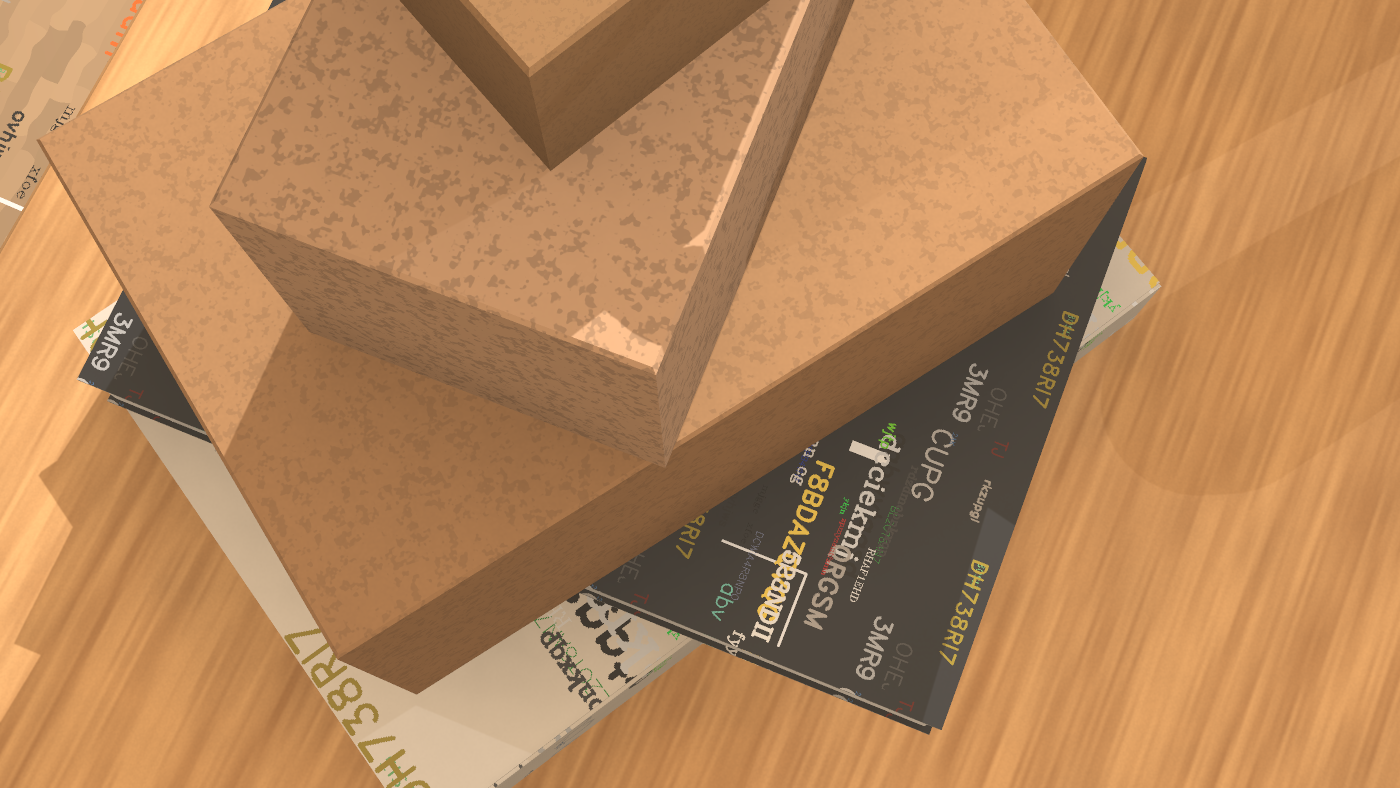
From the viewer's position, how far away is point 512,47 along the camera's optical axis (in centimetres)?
22.7

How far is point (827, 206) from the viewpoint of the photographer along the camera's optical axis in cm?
33.3

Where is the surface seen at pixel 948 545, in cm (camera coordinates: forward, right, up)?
(40.8, 6.2, -3.8)

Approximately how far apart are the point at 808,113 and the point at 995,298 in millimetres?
73

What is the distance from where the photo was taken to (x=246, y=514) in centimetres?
43.3

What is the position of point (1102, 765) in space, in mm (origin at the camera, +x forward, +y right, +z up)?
(447, 110, -101)

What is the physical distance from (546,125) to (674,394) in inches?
2.43

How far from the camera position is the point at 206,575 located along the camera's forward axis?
460 mm

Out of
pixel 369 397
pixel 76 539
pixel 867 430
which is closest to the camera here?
pixel 369 397

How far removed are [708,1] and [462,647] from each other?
7.21 inches

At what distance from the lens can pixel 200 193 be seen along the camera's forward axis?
33.4 centimetres

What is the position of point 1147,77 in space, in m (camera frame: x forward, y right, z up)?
(0.498, 0.136, 0.096)

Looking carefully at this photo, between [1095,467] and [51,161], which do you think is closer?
[51,161]

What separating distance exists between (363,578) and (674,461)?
65mm

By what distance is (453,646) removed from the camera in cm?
37.0

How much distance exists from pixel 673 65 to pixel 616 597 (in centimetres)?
17.8

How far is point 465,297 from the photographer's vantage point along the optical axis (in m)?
0.255

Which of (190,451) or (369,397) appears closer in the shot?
(369,397)

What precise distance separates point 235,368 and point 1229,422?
0.934ft

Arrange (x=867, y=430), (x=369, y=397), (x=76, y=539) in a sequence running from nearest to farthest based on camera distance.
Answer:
(x=369, y=397)
(x=867, y=430)
(x=76, y=539)

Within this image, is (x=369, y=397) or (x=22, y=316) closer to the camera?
(x=369, y=397)

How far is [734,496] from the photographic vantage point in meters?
0.411

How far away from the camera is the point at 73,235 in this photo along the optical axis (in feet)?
1.594
